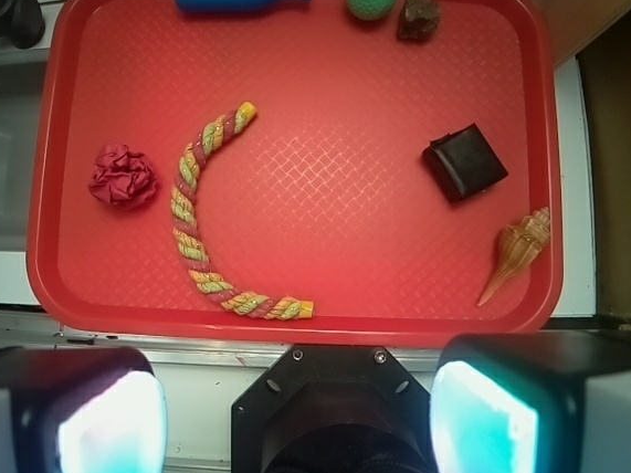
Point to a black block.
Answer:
(465, 163)

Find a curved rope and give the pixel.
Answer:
(186,237)

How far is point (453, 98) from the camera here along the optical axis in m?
0.303

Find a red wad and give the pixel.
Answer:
(123, 177)

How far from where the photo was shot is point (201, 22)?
0.292 meters

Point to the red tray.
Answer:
(314, 319)

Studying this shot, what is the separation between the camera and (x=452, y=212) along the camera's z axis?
293 mm

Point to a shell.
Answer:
(516, 252)

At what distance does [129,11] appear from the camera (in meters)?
0.288

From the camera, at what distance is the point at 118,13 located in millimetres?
287
